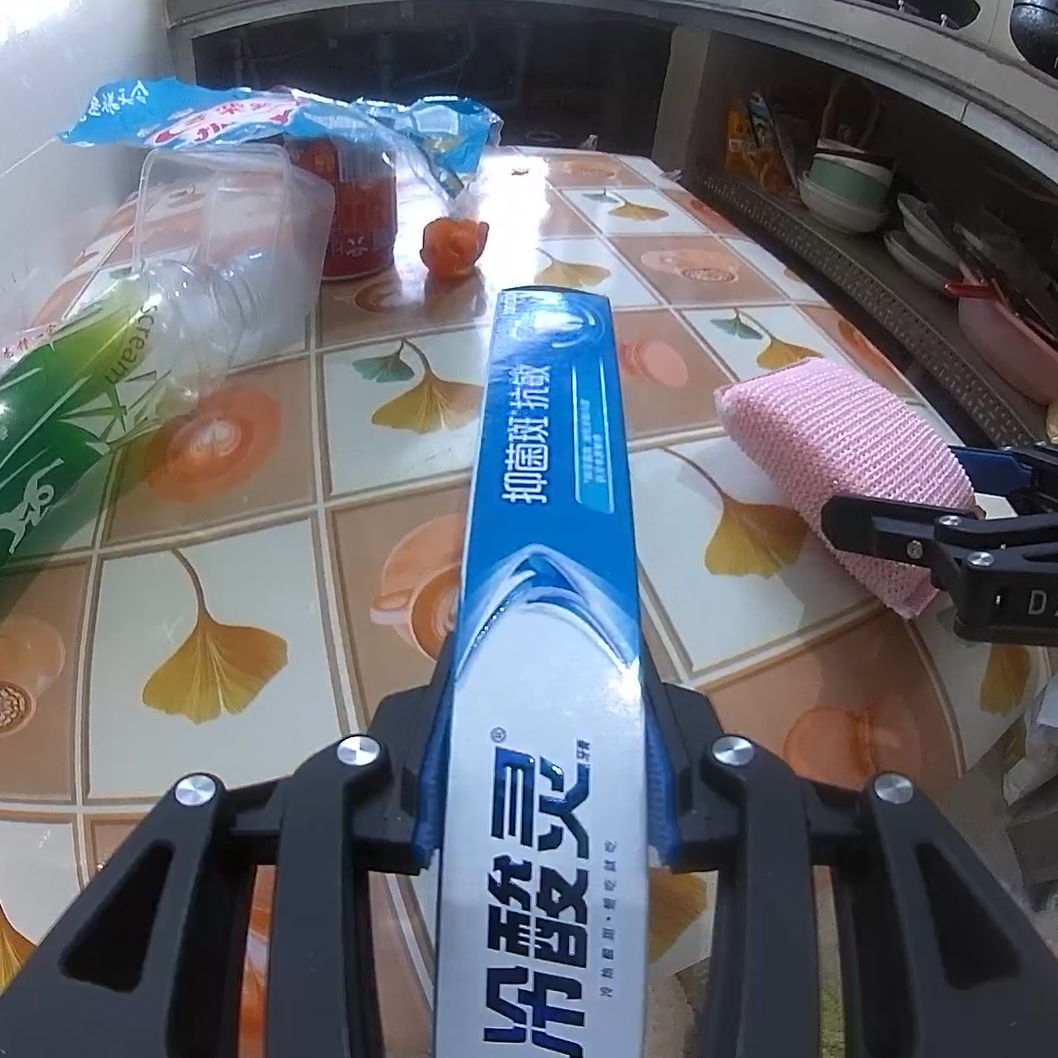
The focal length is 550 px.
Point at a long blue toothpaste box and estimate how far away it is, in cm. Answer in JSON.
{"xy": [542, 931], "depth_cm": 6.6}
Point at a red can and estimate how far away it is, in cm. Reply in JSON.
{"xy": [360, 172], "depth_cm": 23.2}
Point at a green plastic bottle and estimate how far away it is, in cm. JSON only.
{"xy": [109, 400], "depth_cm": 15.2}
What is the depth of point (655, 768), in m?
0.081
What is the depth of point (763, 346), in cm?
27.2
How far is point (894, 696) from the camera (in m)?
0.153
